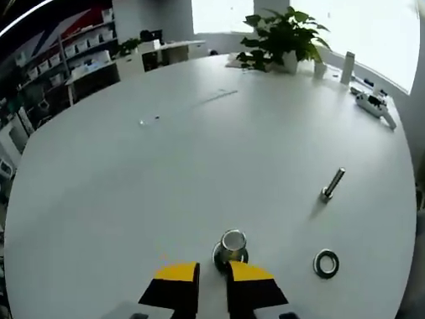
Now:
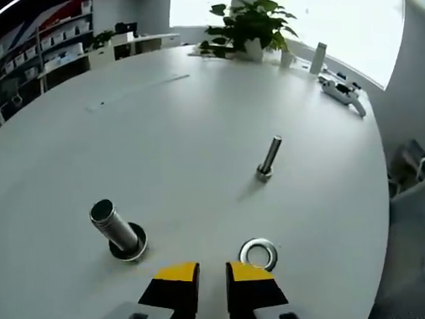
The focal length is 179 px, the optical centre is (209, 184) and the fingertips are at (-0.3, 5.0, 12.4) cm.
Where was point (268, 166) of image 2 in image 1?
[331, 190]
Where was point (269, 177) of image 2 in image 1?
[330, 198]
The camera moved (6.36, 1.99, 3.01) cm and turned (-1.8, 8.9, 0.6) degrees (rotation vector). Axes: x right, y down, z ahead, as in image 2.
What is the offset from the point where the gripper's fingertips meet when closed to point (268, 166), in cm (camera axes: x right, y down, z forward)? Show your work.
In image 1: (331, 190)
Lens distortion: too large to triangulate
Estimated depth ≈ 19.0 cm
Right of the camera ≈ 6.5 cm
Down from the camera ≈ -2.0 cm
From the fingertips = (right, down, depth) - fingertips = (6.5, -2.0, 19.0) - (-0.3, 5.0, 12.4) = (6.8, -7.0, 6.6) cm
Between the fingers? no
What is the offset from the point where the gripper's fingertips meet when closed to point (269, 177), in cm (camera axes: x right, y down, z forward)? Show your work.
In image 1: (330, 198)
Lens distortion: too large to triangulate
Estimated depth ≈ 20.0 cm
Right of the camera ≈ 6.9 cm
Down from the camera ≈ -0.8 cm
From the fingertips = (right, down, depth) - fingertips = (6.9, -0.8, 20.0) - (-0.3, 5.0, 12.4) = (7.2, -5.8, 7.6) cm
Between the fingers? no
